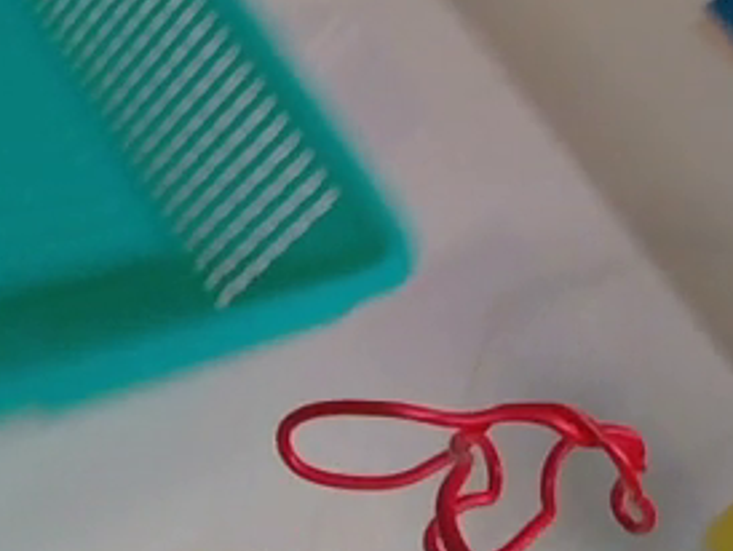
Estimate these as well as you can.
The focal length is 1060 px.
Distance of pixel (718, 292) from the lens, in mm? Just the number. 838
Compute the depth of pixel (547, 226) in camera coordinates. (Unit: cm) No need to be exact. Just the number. 73
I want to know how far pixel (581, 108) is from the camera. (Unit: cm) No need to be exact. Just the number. 89
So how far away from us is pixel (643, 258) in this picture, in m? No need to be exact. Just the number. 0.79
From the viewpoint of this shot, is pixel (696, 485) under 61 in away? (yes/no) Yes.
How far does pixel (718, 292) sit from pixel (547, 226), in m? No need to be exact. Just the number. 0.19
